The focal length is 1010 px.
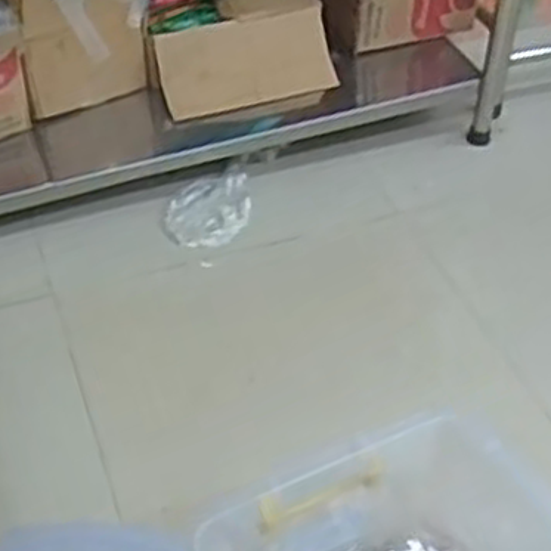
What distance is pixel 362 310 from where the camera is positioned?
5.333 feet

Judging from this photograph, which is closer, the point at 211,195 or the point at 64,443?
the point at 64,443

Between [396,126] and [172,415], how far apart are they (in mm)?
826

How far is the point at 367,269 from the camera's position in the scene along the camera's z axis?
175.0 cm

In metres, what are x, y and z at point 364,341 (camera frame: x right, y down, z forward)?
(0.137, 0.103, 1.595)

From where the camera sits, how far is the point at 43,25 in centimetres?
167.1

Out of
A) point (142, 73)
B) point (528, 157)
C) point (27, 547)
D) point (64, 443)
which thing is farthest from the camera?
point (528, 157)

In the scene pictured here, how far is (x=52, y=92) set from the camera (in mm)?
1787

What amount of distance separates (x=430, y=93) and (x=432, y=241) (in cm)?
30.3

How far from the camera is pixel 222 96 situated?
189.9 cm

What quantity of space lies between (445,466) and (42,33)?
99.9 cm

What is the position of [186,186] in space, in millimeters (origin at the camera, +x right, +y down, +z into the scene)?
(-162, -162, 1841)

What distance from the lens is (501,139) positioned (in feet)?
6.751

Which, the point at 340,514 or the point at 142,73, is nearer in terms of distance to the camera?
the point at 340,514

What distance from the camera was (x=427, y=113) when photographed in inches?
78.83

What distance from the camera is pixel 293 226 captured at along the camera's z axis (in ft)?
6.193

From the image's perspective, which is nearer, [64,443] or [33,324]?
[64,443]

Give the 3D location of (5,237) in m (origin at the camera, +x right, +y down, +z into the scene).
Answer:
(-0.468, -0.067, 1.727)

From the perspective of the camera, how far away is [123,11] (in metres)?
1.706

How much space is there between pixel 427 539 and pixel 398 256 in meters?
0.762

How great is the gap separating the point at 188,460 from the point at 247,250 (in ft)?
1.748

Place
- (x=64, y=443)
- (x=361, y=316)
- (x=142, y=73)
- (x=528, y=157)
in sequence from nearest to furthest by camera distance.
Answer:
(x=64, y=443) → (x=361, y=316) → (x=142, y=73) → (x=528, y=157)

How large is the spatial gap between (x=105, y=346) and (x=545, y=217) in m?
0.937
